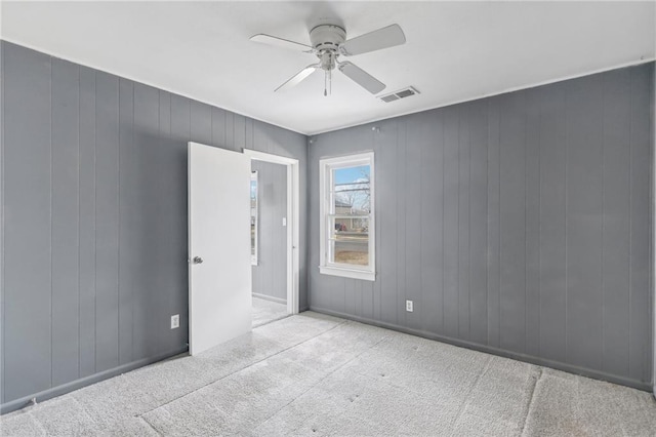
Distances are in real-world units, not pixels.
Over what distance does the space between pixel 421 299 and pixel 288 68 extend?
8.77 ft

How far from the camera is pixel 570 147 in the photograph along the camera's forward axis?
9.08 ft

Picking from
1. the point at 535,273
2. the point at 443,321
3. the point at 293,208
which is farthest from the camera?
the point at 293,208

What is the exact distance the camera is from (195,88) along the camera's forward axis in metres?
3.06

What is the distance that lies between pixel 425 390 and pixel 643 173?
2.33 m

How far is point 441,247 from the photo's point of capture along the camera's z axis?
136 inches

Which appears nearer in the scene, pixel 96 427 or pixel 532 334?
pixel 96 427

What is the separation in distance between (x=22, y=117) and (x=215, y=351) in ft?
8.02

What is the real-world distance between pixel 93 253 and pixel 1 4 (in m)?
1.68

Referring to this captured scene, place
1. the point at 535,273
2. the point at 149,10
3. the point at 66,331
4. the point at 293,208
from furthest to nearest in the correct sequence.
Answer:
the point at 293,208
the point at 535,273
the point at 66,331
the point at 149,10

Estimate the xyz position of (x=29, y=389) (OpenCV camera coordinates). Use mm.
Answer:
(-2090, 1194, 2291)

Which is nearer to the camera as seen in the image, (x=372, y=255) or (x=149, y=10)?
(x=149, y=10)

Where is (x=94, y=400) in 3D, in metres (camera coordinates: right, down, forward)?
(-1.67, 1.30, 2.35)

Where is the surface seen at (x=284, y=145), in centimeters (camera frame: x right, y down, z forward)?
(-57, -96, 431)

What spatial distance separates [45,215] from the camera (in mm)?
2375

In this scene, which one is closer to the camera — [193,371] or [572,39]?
[572,39]

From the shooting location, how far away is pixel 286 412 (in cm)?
221

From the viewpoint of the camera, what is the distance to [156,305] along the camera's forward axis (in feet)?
9.96

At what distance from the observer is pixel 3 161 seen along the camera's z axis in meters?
2.19

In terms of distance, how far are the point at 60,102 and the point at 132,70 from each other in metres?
0.57

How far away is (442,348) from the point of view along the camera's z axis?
3.29 m

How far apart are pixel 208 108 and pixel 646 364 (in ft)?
14.5

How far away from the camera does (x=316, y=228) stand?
4.59m
